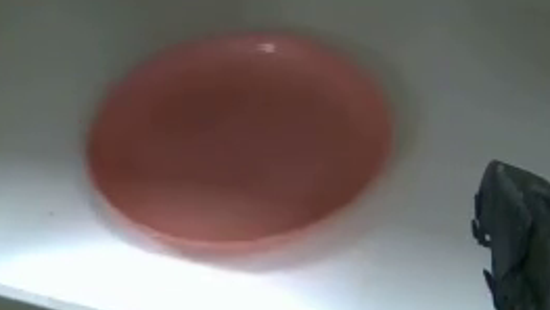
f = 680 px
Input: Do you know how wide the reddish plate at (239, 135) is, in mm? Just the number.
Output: 166
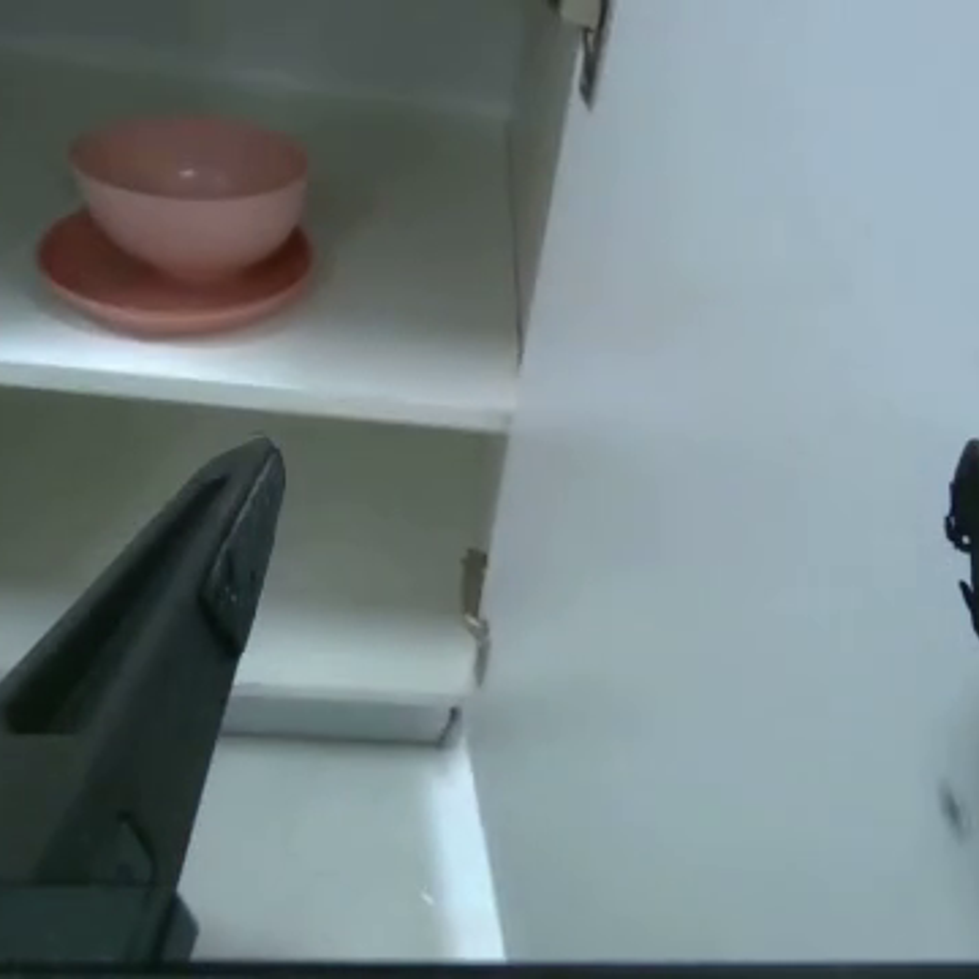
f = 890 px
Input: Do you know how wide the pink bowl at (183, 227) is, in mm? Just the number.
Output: 125
